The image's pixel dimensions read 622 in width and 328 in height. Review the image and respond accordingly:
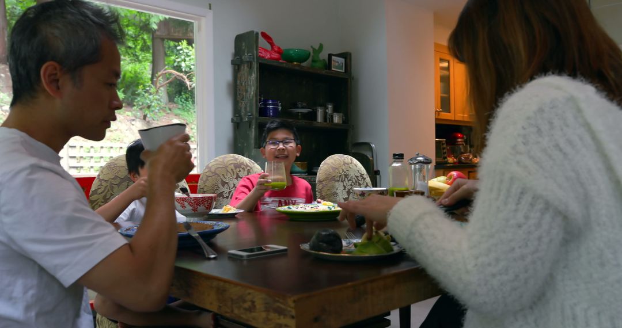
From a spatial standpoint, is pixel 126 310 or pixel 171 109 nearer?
pixel 126 310

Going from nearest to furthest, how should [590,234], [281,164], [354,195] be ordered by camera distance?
[590,234] < [281,164] < [354,195]

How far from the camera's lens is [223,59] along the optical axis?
14.0 ft

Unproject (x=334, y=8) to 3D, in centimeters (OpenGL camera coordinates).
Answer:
(26, 176, -534)

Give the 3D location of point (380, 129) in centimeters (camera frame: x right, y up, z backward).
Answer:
(74, 37, -500)

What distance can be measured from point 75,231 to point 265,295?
33 centimetres

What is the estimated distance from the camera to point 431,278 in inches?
36.3

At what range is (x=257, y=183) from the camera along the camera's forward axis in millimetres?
2107

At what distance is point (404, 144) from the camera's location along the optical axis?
5090 millimetres

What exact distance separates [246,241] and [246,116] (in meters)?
3.04

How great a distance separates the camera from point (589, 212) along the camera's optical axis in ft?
2.26

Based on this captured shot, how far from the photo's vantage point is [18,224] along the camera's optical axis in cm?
76

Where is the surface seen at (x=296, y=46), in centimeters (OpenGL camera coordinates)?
(-15, 122, -490)

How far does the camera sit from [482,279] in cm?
70

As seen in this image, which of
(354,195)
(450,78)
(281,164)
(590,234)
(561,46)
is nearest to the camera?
(590,234)

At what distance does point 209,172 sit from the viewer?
2.70m

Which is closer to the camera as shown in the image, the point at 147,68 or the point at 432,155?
the point at 147,68

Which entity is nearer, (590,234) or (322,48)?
(590,234)

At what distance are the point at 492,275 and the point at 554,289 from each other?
117 millimetres

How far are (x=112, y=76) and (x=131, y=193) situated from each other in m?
0.65

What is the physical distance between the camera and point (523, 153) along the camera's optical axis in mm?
684

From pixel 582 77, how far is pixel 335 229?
0.80 metres

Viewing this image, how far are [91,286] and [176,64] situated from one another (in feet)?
11.9
